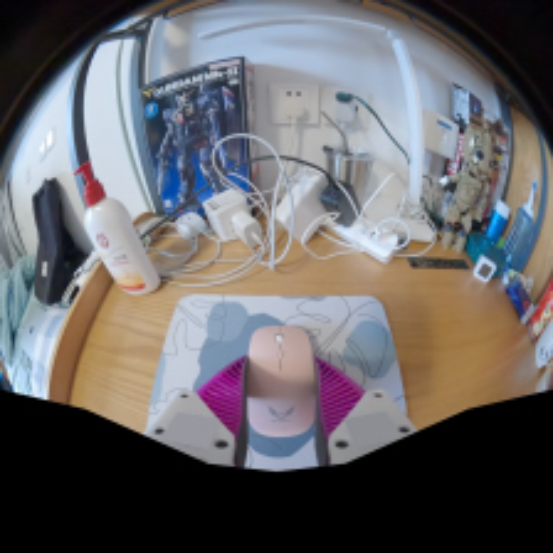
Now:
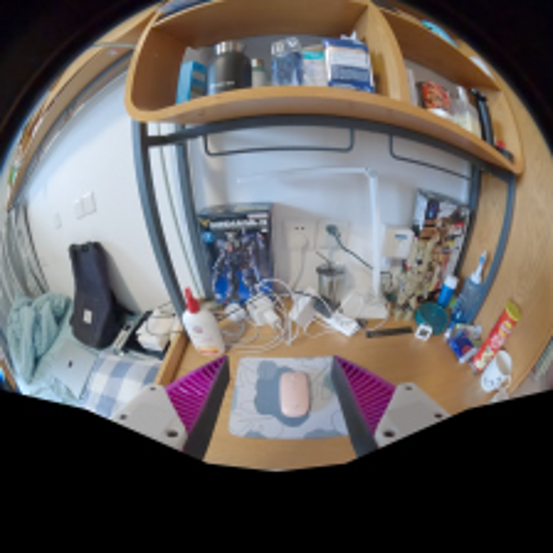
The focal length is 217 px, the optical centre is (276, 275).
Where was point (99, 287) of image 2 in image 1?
[51, 228]
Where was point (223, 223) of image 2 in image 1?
[172, 85]
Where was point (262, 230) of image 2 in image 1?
[231, 83]
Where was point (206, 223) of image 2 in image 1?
[149, 93]
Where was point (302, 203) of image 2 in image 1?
[297, 63]
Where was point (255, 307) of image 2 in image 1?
[215, 206]
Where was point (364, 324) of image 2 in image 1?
[405, 245]
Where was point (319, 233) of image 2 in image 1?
[325, 102]
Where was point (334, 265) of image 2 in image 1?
[350, 151]
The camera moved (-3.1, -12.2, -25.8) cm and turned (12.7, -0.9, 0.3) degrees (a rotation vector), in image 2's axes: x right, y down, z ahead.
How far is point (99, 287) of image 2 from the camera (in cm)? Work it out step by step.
Match in image 1: (51, 228)
Lens distortion: too large to triangulate
Depth: about 67.8 cm
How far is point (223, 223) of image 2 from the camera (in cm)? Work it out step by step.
Match in image 1: (172, 85)
Lens distortion: too large to triangulate
Depth: about 52.7 cm
